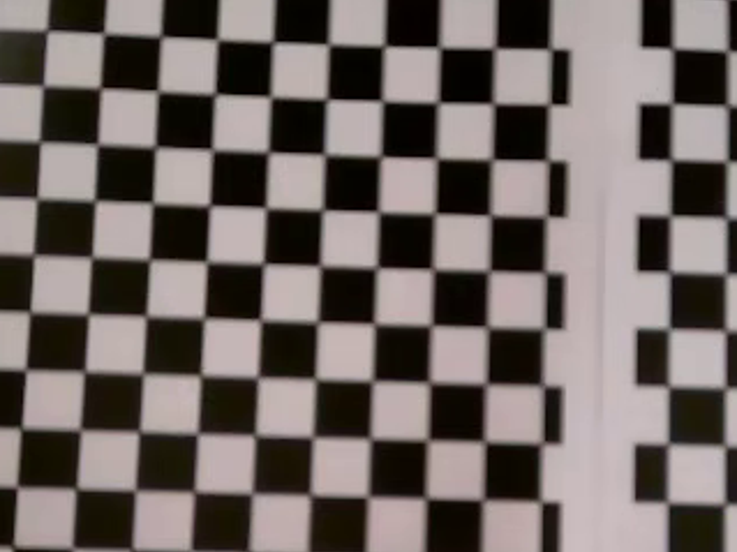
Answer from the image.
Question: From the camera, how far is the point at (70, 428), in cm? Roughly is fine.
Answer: 10 centimetres

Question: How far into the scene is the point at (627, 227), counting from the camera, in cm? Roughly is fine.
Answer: 10 centimetres

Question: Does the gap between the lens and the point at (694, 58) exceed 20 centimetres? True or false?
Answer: false

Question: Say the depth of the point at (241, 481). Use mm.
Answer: 101 millimetres

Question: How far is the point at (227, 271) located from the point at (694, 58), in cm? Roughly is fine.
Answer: 7 centimetres

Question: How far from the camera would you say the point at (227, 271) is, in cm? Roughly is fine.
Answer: 11 centimetres

